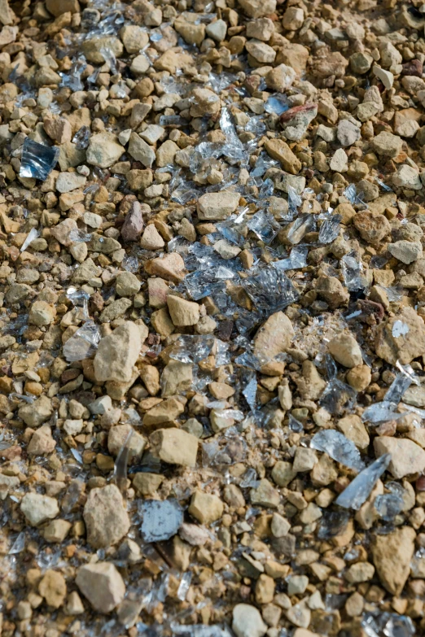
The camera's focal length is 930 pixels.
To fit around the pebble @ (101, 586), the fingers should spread 25 millimeters.
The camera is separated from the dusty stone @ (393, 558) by 584 millimeters.
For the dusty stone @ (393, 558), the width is 24 millimeters.
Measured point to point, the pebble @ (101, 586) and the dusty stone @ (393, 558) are 182 millimeters apart.
